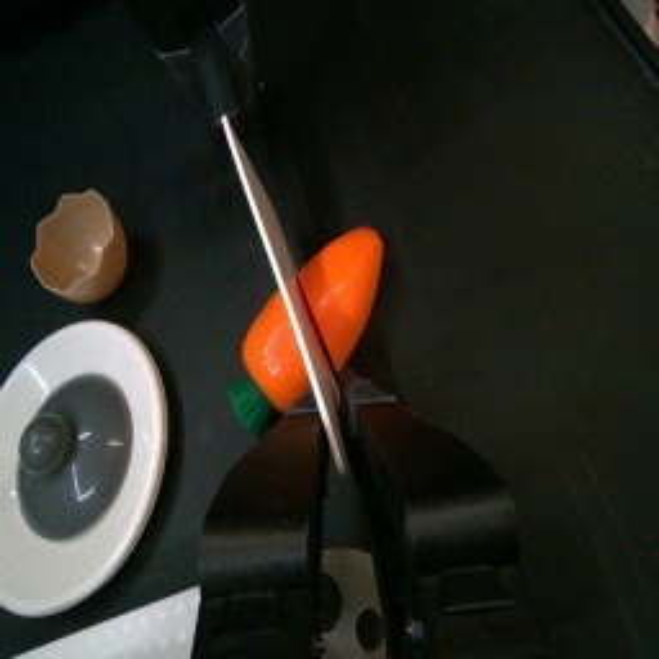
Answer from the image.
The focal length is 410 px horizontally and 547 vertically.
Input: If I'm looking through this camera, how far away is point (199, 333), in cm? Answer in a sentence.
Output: From the lens, point (199, 333) is about 20.7 cm away.
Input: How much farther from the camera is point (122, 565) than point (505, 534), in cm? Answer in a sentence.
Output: The difference in camera distance, point (122, 565) minus point (505, 534), is 10.9 cm.
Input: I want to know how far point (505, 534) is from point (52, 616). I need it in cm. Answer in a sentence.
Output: A string stretched from point (505, 534) to point (52, 616) would measure 20.3 cm.
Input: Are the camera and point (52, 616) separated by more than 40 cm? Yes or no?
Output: No.
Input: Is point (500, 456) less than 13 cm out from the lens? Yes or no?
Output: No.
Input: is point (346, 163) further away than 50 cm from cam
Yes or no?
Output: No.
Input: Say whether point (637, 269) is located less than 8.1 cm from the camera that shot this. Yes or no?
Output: No.
